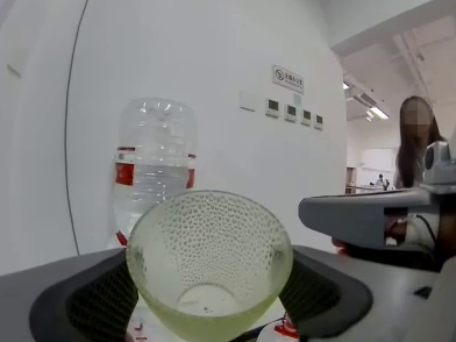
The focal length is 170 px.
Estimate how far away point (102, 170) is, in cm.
60.9
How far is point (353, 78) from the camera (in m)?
3.114
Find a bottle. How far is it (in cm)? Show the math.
Location: (156, 152)
Edge pixels: (116, 169), (193, 176)
Apparent size = sqrt((193 - 116)^2 + (176 - 169)^2) = 77 px
Actual size ≈ 21.9 cm
Depth = focal length * actual size / apparent size = 170 * 21.9 / 77 = 48.4 cm
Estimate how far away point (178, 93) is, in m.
0.719
